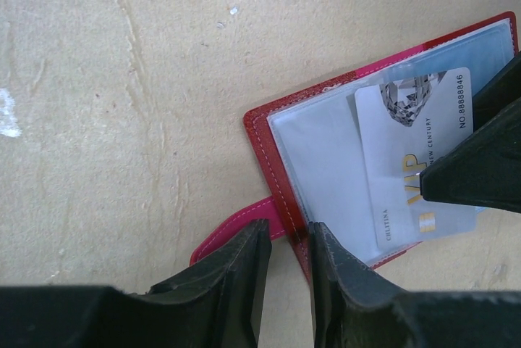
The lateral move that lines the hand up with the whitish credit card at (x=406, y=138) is 5.8 cm to the right.
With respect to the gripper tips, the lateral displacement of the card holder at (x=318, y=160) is 1.5 cm to the right.
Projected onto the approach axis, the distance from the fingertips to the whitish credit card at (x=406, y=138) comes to 3.4 cm.
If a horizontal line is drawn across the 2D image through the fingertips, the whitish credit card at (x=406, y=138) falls above it.
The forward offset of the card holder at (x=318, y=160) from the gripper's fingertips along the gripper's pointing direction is 2.5 cm.
